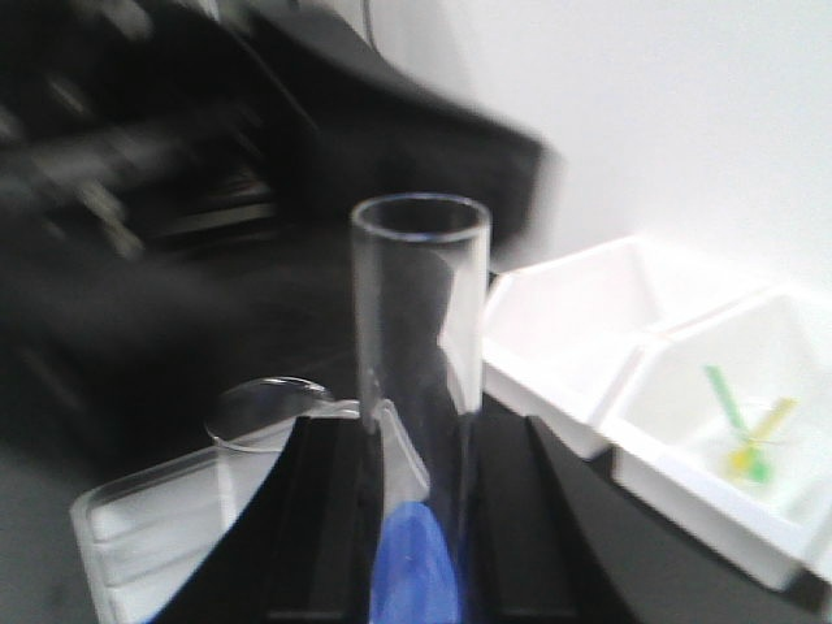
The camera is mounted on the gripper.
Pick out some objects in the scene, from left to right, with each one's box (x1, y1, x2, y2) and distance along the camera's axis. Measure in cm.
clear plastic tray: [70, 447, 234, 624], 46.2 cm
blue plastic object: [370, 502, 462, 624], 9.2 cm
white plastic bin: [484, 237, 764, 458], 65.2 cm
white plastic bin: [601, 289, 832, 589], 51.9 cm
green plastic stick: [705, 365, 749, 439], 53.4 cm
yellow plastic stick: [748, 398, 797, 445], 58.1 cm

